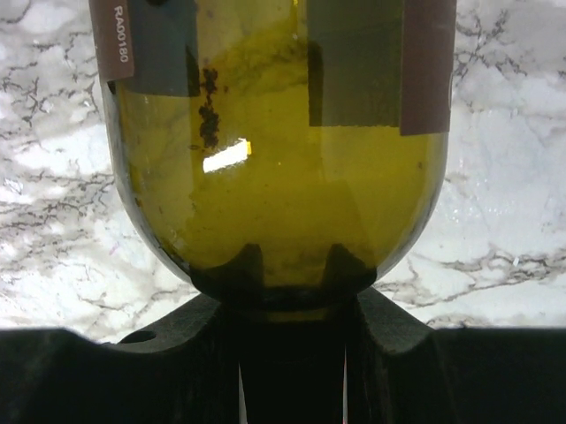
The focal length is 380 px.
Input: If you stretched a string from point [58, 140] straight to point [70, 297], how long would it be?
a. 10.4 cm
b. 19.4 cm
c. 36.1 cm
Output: a
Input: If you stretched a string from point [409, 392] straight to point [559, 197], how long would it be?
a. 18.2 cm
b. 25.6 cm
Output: a
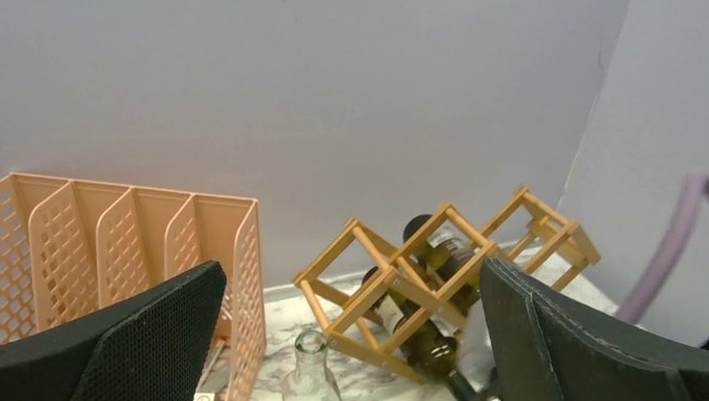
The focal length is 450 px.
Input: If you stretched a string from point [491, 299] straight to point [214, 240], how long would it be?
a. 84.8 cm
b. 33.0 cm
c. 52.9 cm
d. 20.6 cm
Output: c
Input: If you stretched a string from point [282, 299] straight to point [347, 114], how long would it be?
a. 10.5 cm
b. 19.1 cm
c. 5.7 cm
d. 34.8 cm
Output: d
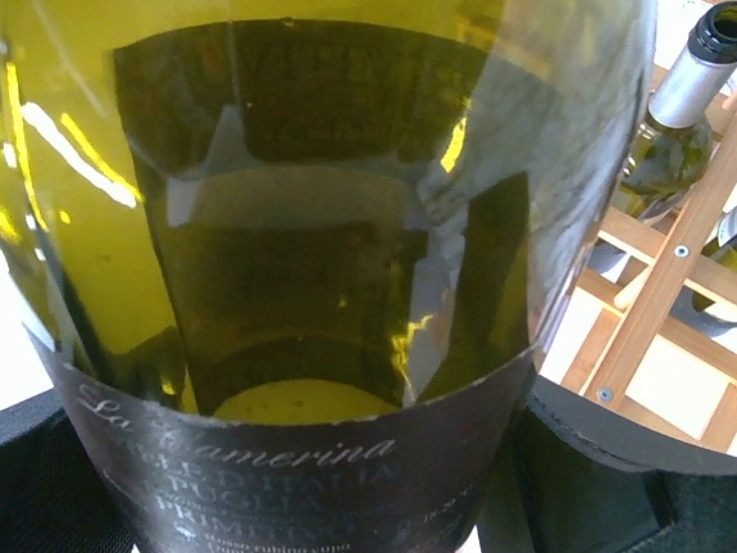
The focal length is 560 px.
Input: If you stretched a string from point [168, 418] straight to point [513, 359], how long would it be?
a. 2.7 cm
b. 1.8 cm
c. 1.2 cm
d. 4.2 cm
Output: d
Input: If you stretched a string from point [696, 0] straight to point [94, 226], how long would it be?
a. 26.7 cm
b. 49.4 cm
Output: b
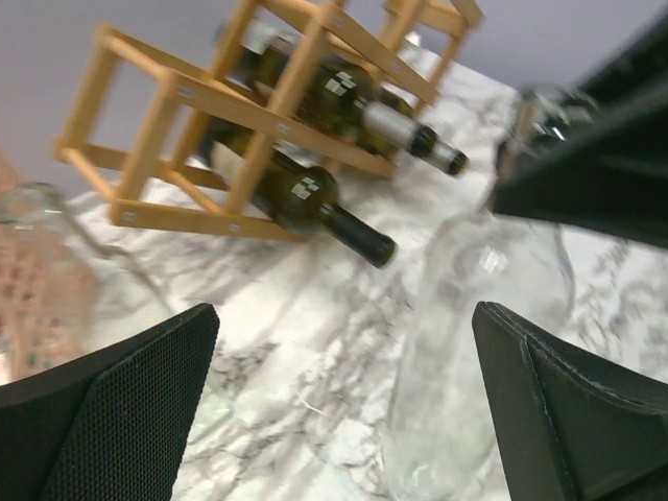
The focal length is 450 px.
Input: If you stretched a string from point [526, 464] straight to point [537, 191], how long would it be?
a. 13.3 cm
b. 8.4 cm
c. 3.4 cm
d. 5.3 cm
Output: b
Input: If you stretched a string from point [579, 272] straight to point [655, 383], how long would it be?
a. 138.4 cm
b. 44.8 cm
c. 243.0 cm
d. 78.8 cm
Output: b
